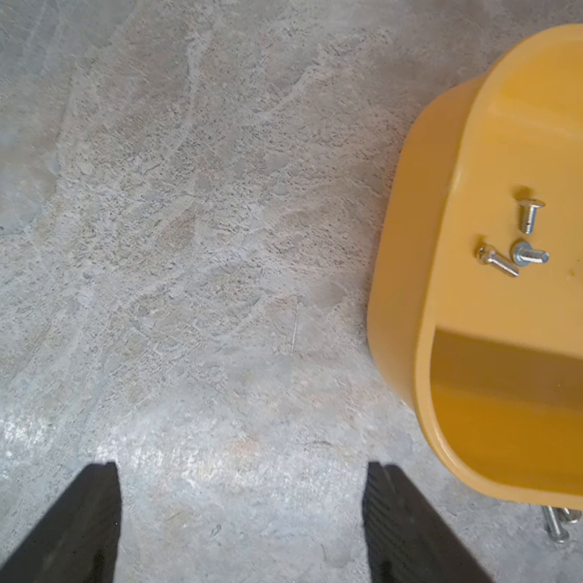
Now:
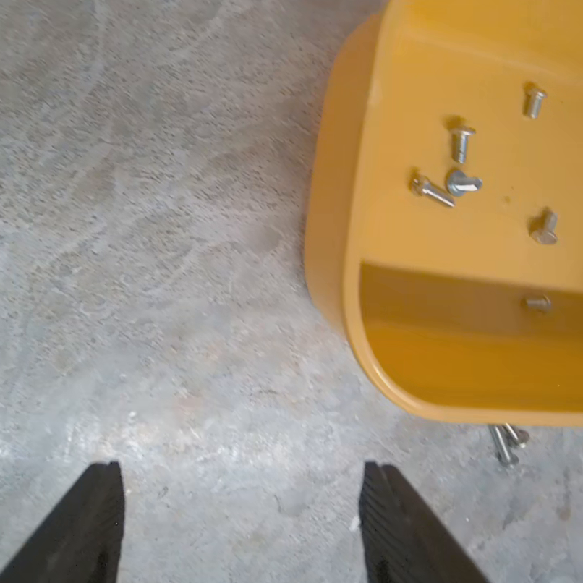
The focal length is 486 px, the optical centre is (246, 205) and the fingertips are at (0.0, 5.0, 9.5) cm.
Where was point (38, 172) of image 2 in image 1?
[127, 219]
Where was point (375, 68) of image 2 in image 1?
[461, 149]
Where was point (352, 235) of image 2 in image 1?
[429, 303]
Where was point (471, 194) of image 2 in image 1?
[537, 266]
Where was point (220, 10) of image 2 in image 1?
[303, 76]
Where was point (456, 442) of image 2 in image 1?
[505, 510]
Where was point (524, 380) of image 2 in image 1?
[580, 458]
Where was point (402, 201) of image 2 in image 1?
[467, 268]
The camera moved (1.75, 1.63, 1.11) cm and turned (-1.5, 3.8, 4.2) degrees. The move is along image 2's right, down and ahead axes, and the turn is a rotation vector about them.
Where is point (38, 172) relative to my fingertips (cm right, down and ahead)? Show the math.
Same point in image 1: (127, 219)
Lens distortion: small
Without the rotation = (127, 219) rotated by (1.5, -3.8, -4.2) degrees = (93, 216)
Disparity in x = 93 - 38 = 55 px
Pixels from centre = 93 - 246 = -153 px
Depth = (focal length * move right - pixels from centre * move ahead) / disparity = (486 * 1.75 - (-153) * 1.11) / 55 = (850.5 - (-169.83)) / 55 = 1020.33 / 55 = 18.6 cm
Right of the camera = (x - centre x) * depth / focal length = (38 - 246) * 18.6 / 486 = -8.0 cm
Down from the camera = (y - centre y) * depth / focal length = (172 - 205) * 18.6 / 486 = -1.3 cm
Offset = (right, down, depth) - fingertips = (-8.0, -1.3, 18.6) - (0.0, 5.0, 9.5) = (-8.0, -6.3, 9.1) cm
Between the fingers? no
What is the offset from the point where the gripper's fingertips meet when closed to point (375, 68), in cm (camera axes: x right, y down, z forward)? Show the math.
Same point in image 1: (461, 149)
Lens distortion: small, but non-square pixels can throw off triangulation
Depth: about 15.5 cm
Right of the camera: about 4.1 cm
Down from the camera: about -4.1 cm
Offset = (right, down, depth) - fingertips = (4.1, -4.1, 15.5) - (0.0, 5.0, 9.5) = (4.1, -9.1, 6.0) cm
Between the fingers? no
